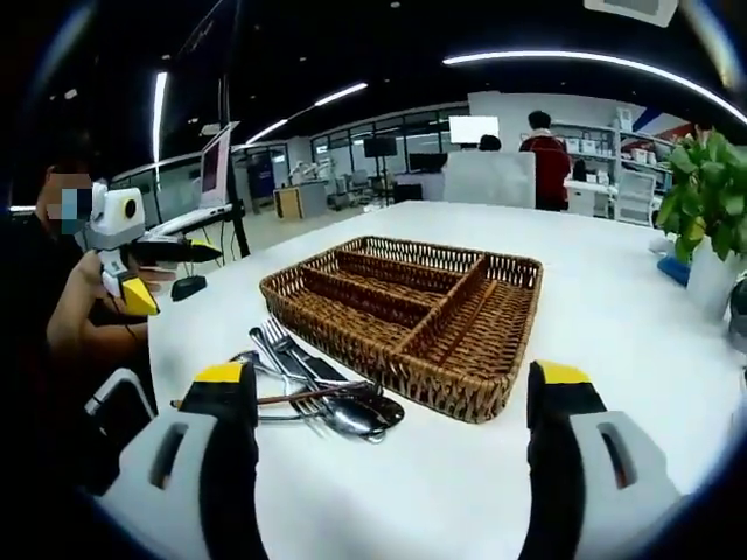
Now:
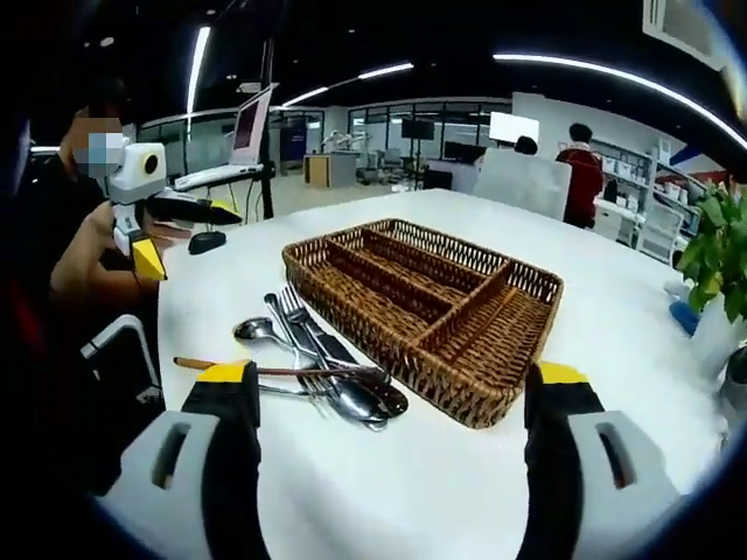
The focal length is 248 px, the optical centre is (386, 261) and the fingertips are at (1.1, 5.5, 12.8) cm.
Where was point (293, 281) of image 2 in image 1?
[274, 312]
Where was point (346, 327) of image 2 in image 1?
[330, 347]
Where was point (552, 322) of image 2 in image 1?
[536, 305]
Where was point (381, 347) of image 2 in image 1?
[366, 360]
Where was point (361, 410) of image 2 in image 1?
[357, 424]
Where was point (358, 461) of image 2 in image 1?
[360, 473]
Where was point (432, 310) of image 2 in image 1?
[413, 317]
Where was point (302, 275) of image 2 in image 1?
[281, 304]
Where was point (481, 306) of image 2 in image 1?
[463, 304]
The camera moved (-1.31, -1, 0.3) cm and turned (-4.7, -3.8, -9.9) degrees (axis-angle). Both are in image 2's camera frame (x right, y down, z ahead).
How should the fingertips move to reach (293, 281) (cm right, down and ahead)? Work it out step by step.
Same point in image 1: (274, 312)
Lens distortion: small
With the camera's turn undone = (274, 312) rotated by (4.7, 3.8, 9.9) degrees = (289, 272)
Shift in y = 272 - 281 = -9 px, too small to triangulate
Depth by eye ≈ 33.8 cm
Right of the camera ≈ -13.4 cm
Down from the camera ≈ 2.9 cm
From the fingertips = (right, down, depth) - fingertips = (-13.4, 2.9, 33.8) - (1.1, 5.5, 12.8) = (-14.5, -2.6, 21.0) cm
Between the fingers? no
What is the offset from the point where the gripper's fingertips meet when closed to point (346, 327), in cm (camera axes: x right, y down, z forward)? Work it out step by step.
Same point in image 1: (330, 347)
Lens distortion: too large to triangulate
Depth by eye ≈ 26.0 cm
Right of the camera ≈ -4.4 cm
Down from the camera ≈ 7.2 cm
From the fingertips = (right, down, depth) - fingertips = (-4.4, 7.2, 26.0) - (1.1, 5.5, 12.8) = (-5.5, 1.7, 13.2) cm
Between the fingers? no
